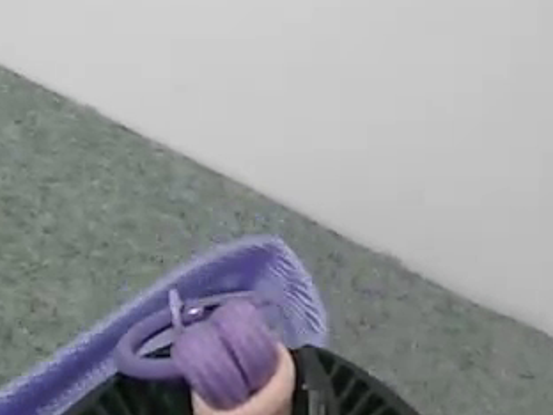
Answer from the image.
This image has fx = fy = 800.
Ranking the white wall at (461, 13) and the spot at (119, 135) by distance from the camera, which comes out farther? The spot at (119, 135).
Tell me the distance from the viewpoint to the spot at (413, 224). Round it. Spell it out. Fifty centimetres.
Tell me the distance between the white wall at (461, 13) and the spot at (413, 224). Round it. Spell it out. Fourteen centimetres.
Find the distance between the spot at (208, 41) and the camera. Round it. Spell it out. Forty-seven centimetres.
